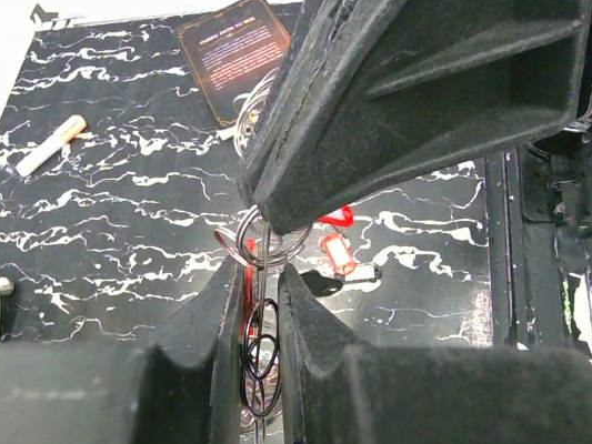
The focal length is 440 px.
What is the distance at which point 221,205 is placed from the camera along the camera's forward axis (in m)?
0.522

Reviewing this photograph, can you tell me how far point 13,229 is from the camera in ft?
1.866

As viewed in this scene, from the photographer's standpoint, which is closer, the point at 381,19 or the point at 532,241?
the point at 381,19

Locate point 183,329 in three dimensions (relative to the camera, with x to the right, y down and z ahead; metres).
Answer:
(-0.022, 0.021, 0.085)

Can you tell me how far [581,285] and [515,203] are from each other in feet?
0.316

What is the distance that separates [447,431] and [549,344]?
17.74 inches

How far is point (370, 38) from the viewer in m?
0.087

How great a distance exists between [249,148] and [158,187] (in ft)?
1.558

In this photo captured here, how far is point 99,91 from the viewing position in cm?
63.2

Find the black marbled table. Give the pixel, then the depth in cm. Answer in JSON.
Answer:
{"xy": [118, 233], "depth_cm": 53.5}

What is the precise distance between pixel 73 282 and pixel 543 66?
0.545 meters

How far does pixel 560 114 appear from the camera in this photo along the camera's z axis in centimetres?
11.0

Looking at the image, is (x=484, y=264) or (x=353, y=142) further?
(x=484, y=264)

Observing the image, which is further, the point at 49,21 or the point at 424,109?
the point at 49,21

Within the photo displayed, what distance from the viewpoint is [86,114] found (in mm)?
619

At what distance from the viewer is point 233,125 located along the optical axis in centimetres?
54.3

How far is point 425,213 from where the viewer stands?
47.5cm

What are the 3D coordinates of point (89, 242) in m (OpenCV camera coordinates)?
(-0.264, 0.026, 0.539)

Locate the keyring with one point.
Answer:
[241, 242]
